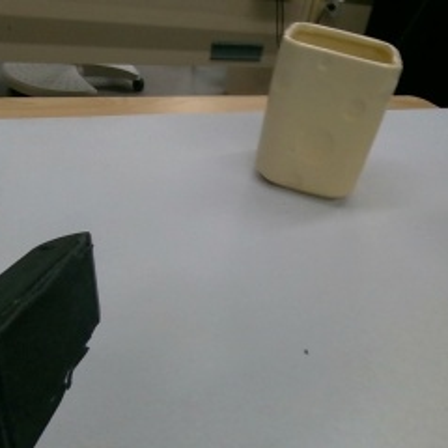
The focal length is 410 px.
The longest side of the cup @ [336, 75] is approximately 5.1 in.
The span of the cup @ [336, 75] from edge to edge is 3.1 in.
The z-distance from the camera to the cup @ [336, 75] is 10.2 in.
